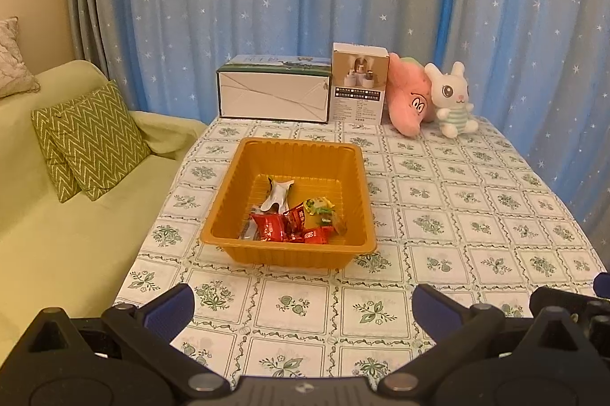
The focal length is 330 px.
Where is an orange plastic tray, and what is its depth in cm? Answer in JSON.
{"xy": [330, 170], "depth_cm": 59.9}
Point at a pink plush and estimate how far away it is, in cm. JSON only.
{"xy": [407, 82], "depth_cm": 75.2}
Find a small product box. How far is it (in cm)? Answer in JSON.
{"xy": [256, 86], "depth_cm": 75.1}
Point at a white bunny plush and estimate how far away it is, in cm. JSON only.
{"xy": [450, 90], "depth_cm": 71.3}
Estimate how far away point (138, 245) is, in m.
0.922
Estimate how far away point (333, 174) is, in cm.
60.3
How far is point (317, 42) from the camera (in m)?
1.032
